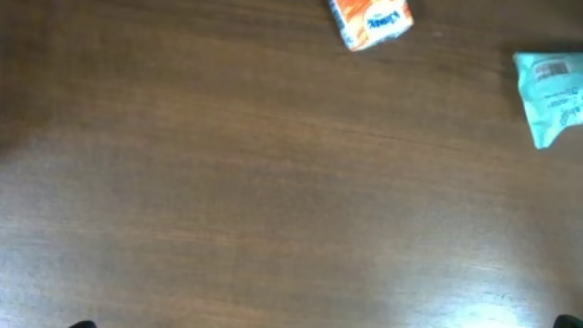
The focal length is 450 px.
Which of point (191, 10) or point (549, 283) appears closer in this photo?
point (191, 10)

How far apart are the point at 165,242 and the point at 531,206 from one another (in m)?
0.328

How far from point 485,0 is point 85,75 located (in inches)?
13.17

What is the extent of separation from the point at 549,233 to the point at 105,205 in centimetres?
39.5

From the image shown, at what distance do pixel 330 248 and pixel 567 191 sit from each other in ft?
0.757

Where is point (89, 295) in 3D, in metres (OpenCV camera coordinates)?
(-0.165, 0.108, 0.378)

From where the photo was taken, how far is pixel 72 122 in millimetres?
366

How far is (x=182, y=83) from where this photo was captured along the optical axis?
36.9cm

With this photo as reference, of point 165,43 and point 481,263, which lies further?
point 481,263

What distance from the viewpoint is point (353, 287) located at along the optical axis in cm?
39.4

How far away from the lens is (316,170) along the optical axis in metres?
0.383

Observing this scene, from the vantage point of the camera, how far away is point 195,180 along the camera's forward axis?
376mm

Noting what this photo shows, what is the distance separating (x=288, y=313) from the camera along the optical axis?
391 mm

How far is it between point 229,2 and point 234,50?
0.123 feet

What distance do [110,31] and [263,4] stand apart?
0.394 feet

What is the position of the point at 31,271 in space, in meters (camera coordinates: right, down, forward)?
(-0.208, 0.087, 0.373)

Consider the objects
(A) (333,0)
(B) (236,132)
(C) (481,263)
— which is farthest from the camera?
(C) (481,263)

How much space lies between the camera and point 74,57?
362 millimetres

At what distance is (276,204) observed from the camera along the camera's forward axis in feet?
1.256

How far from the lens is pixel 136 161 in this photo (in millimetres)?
372

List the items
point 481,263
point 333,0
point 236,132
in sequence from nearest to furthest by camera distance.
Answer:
point 333,0 → point 236,132 → point 481,263

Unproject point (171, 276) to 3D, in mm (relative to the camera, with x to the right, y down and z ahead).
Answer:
(-100, 94, 381)
